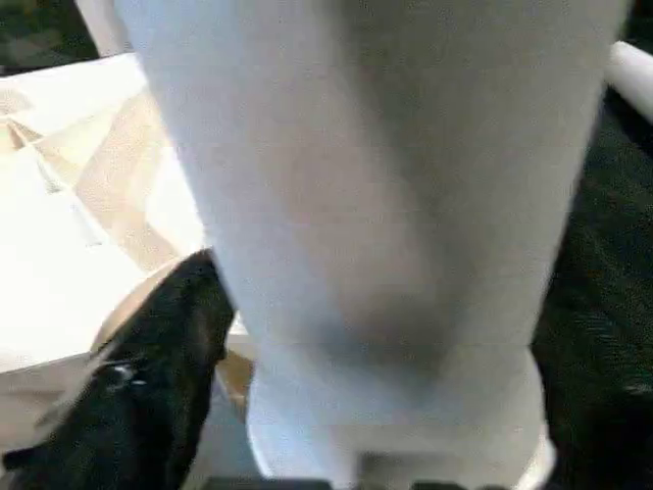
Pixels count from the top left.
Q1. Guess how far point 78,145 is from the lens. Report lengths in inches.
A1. About 12.4 inches.

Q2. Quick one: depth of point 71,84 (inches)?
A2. It's roughly 16.8 inches from the lens.

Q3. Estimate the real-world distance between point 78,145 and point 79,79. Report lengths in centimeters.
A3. Best guess: 17.3 centimeters.

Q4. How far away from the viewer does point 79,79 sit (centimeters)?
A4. Roughly 43.5 centimeters.

